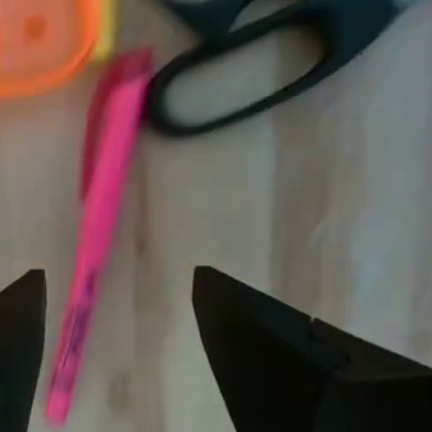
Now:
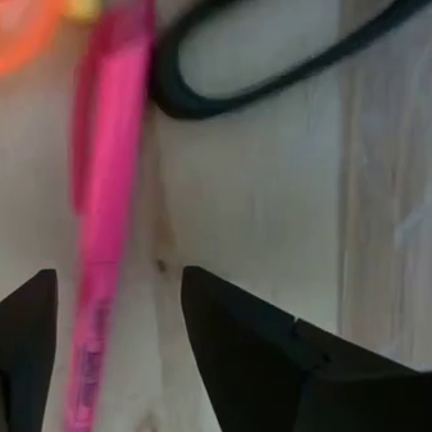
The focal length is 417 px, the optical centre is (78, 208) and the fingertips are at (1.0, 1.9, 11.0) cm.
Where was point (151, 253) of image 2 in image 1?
[135, 236]
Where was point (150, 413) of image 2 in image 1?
[124, 370]
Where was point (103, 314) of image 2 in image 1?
[93, 283]
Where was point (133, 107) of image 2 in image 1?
[129, 129]
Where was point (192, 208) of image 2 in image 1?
[168, 206]
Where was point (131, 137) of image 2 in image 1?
[126, 152]
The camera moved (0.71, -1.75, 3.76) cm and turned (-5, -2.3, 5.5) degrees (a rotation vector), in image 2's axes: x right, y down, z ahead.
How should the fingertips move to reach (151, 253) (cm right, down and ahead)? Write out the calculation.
Same point in image 1: (135, 236)
Lens distortion: small
With the camera's turn undone = (135, 236) rotated by (5, 2.3, -5.5) degrees = (153, 193)
Shift in y = 193 - 253 = -60 px
Pixels from centre = 193 - 208 = -15 px
Depth = (focal length * move down - pixels from centre * move ahead) / shift = (417 * (-1.75) - (-15) * 3.76) / (-60) = (-729.75 - (-56.4)) / (-60) = -673.35 / (-60) = 11.2 cm
Right of the camera = (x - centre x) * depth / focal length = (151 - 78) * 11.2 / 417 = 2.0 cm
Down from the camera = (y - centre y) * depth / focal length = (253 - 208) * 11.2 / 417 = 1.2 cm
From the fingertips = (right, down, depth) - fingertips = (2.0, 1.2, 11.2) - (1.0, 1.9, 11.0) = (1.0, -0.7, 0.2) cm
Would closing now pinch that exact spot? yes
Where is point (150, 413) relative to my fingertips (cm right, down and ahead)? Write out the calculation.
Same point in image 1: (124, 370)
Lens distortion: small
With the camera's turn undone = (124, 370) rotated by (5, 2.3, -5.5) degrees = (153, 324)
Shift in y = 324 - 413 = -89 px
Pixels from centre = 324 - 208 = 116 px
Depth = (focal length * move down - pixels from centre * move ahead) / shift = (417 * (-1.75) - 116 * 3.76) / (-89) = (-729.75 - 436.16) / (-89) = -1165.91 / (-89) = 13.1 cm
Right of the camera = (x - centre x) * depth / focal length = (150 - 78) * 13.1 / 417 = 2.3 cm
Down from the camera = (y - centre y) * depth / focal length = (413 - 208) * 13.1 / 417 = 6.4 cm
From the fingertips = (right, down, depth) - fingertips = (2.3, 6.4, 13.1) - (1.0, 1.9, 11.0) = (1.3, 4.5, 2.1) cm
Would closing now pinch that exact spot? no
